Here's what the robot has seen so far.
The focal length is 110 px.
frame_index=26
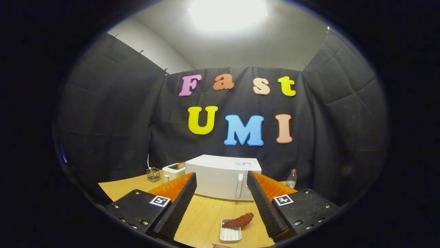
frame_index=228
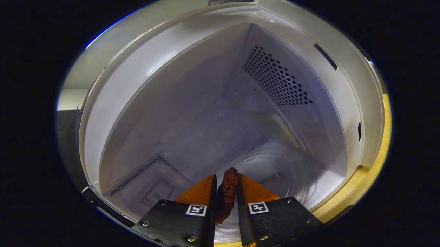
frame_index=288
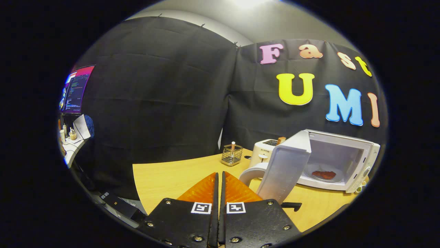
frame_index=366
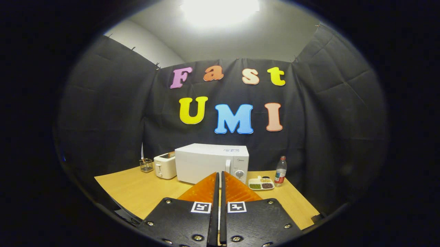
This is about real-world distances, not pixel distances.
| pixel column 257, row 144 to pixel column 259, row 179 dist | 391 millimetres |
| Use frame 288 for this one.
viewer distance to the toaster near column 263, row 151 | 383 millimetres |
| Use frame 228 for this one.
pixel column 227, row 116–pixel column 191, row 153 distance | 135 millimetres |
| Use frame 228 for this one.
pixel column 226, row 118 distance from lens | 261 millimetres |
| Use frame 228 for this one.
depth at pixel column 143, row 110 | 77 millimetres |
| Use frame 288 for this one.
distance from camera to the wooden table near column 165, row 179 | 338 millimetres |
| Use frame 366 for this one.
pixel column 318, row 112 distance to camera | 709 millimetres |
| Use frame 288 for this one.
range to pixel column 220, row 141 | 1113 millimetres |
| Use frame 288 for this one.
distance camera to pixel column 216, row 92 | 970 millimetres |
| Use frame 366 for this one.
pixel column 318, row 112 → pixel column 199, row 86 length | 1201 millimetres |
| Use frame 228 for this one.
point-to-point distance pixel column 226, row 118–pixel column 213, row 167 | 145 millimetres |
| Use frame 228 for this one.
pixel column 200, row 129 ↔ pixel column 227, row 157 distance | 107 millimetres |
